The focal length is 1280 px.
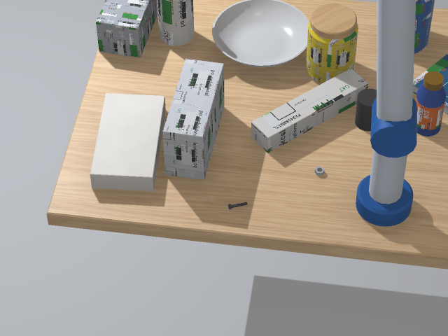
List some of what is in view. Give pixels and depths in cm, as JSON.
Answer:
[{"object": "bottle", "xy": [430, 104], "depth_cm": 196.8}, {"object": "cylinder", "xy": [365, 108], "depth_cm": 199.5}]

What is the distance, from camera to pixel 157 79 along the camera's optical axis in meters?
2.112

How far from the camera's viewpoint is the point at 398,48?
65.09 inches

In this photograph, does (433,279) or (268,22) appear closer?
(268,22)

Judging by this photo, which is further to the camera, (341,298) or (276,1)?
(341,298)

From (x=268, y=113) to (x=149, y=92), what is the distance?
21.2 centimetres

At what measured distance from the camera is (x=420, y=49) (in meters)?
2.138

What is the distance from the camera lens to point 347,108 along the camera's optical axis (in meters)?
2.060

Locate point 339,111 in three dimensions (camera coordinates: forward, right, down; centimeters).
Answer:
(205.2, 18.6, -9.0)

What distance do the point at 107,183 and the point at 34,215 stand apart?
812mm

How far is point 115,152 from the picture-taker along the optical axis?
196.0 cm

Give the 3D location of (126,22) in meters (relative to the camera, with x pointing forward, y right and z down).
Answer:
(2.105, -0.161, -0.240)

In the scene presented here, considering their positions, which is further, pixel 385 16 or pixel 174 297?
pixel 174 297

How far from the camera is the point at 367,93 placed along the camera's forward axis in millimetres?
2006

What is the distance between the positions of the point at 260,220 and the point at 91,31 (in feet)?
4.316

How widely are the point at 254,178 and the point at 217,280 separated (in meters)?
0.673

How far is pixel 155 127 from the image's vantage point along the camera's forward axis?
1.994m

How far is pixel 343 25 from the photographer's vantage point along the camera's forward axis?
2.025m
